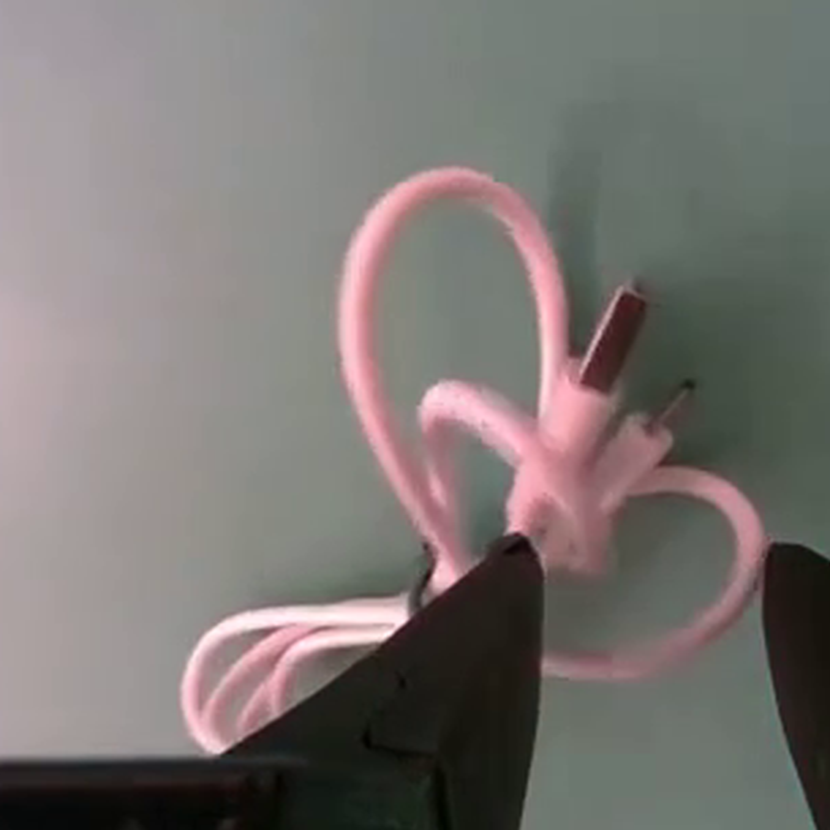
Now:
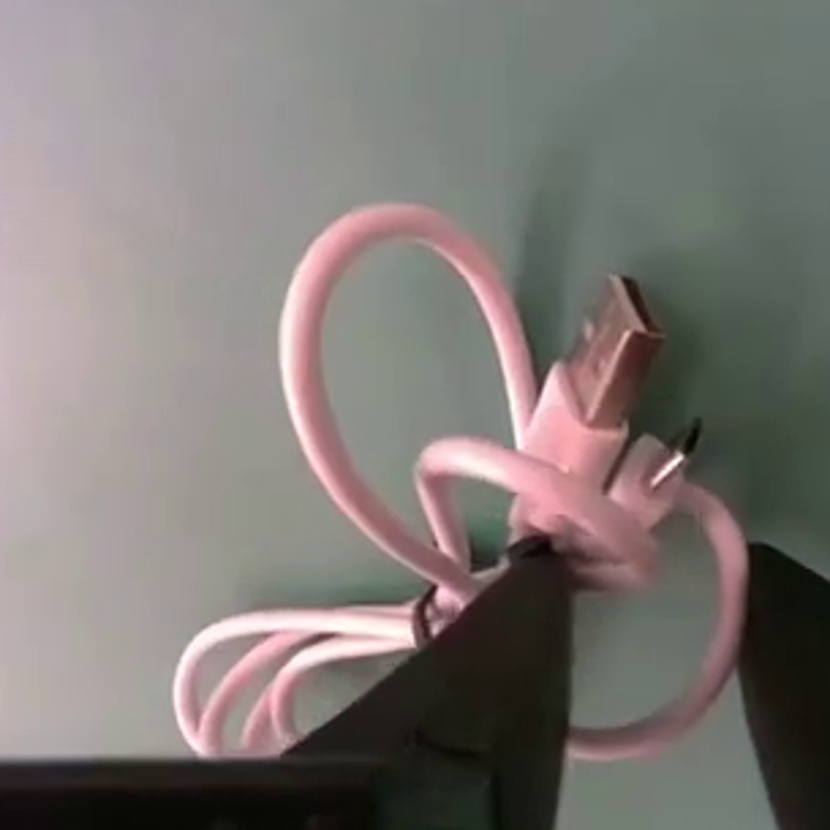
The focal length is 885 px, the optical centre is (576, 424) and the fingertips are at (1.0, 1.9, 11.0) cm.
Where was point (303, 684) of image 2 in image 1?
[298, 676]
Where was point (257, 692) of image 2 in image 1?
[255, 686]
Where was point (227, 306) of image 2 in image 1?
[261, 298]
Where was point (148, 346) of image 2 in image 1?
[181, 342]
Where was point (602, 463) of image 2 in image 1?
[594, 428]
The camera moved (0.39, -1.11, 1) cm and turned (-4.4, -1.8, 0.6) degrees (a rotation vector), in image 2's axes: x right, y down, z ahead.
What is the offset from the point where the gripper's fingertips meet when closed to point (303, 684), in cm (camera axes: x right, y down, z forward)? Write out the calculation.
Same point in image 1: (298, 676)
Lens distortion: small
With the camera's turn undone = (298, 676) rotated by (4.4, 1.8, -0.6) degrees = (335, 605)
Shift in y = 605 - 684 = -79 px
Pixels from centre = 605 - 424 = 181 px
Depth = (focal length · move down - pixels from centre · move ahead) / shift = (885 · (-1.11) - 181 · 1) / (-79) = (-982.35 - 181) / (-79) = -1163.35 / (-79) = 14.7 cm
Right of the camera = (x - centre x) · depth / focal length = (303 - 576) · 14.7 / 885 = -4.5 cm
Down from the camera = (y - centre y) · depth / focal length = (684 - 424) · 14.7 / 885 = 4.3 cm
Offset = (right, down, depth) - fingertips = (-4.5, 4.3, 14.7) - (1.0, 1.9, 11.0) = (-5.5, 2.4, 3.7) cm
Between the fingers? no
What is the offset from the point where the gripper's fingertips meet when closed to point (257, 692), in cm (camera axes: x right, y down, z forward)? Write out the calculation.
Same point in image 1: (255, 686)
Lens distortion: small
With the camera's turn undone = (255, 686) rotated by (4.4, 1.8, -0.6) degrees = (294, 614)
Shift in y = 614 - 692 = -78 px
Pixels from centre = 614 - 424 = 190 px
Depth = (focal length · move down - pixels from centre · move ahead) / shift = (885 · (-1.11) - 190 · 1) / (-78) = (-982.35 - 190) / (-78) = -1172.35 / (-78) = 15.0 cm
Right of the camera = (x - centre x) · depth / focal length = (257 - 576) · 15.0 / 885 = -5.4 cm
Down from the camera = (y - centre y) · depth / focal length = (692 - 424) · 15.0 / 885 = 4.5 cm
Offset = (right, down, depth) - fingertips = (-5.4, 4.5, 15.0) - (1.0, 1.9, 11.0) = (-6.4, 2.6, 4.0) cm
Between the fingers? no
